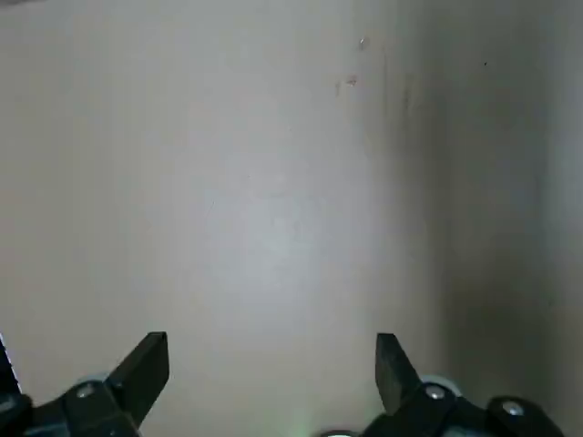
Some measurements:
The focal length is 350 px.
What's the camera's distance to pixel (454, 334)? 58.6 cm
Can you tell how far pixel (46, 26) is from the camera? 55.0 cm
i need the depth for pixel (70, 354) 68.1 cm
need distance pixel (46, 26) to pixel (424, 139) 61.2 cm
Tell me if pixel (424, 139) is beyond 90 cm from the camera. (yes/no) No
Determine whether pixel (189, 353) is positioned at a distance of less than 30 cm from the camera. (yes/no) No
